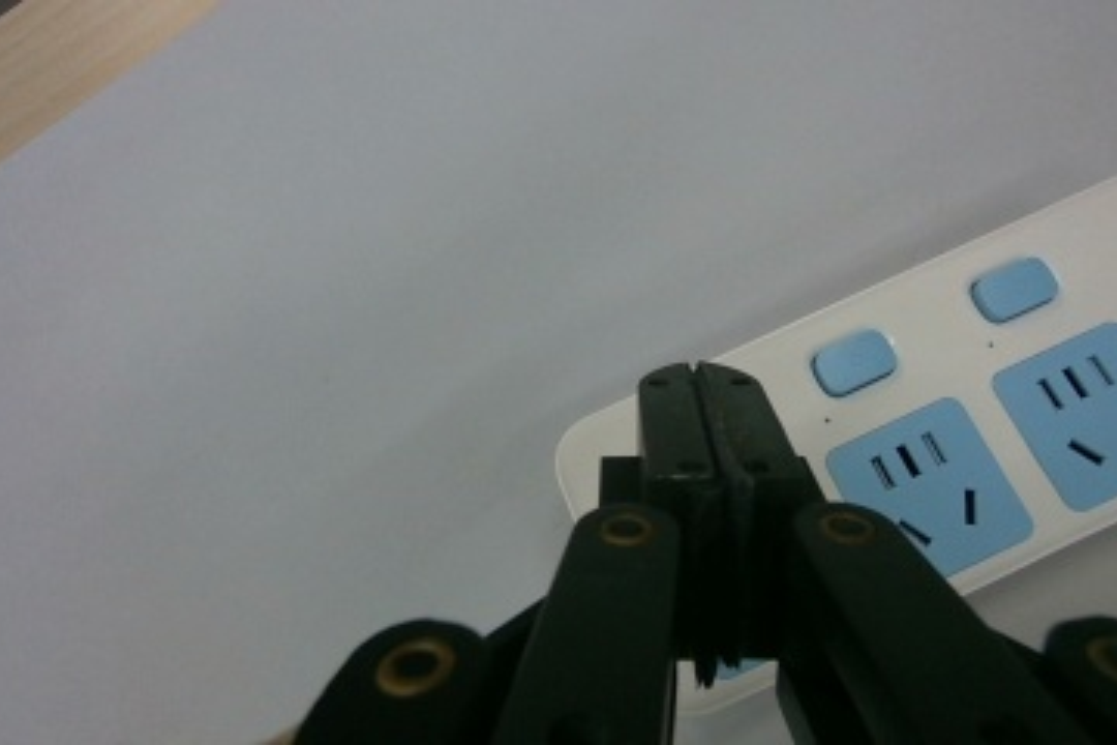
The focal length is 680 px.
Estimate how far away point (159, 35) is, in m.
0.276
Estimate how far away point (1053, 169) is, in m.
0.204
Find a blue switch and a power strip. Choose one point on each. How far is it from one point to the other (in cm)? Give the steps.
Blue switch: pixel (1016, 287), depth ≈ 15.7 cm
Power strip: pixel (1009, 395), depth ≈ 15.2 cm
Gap in the image plane ≈ 2.6 cm
Depth gap = 15.7 − 15.2 = 0.5 cm
Total distance = √(gap in the image plane² + depth gap²) = √(2.6² + 0.5²) = 2.6 cm
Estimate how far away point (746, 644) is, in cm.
8.1
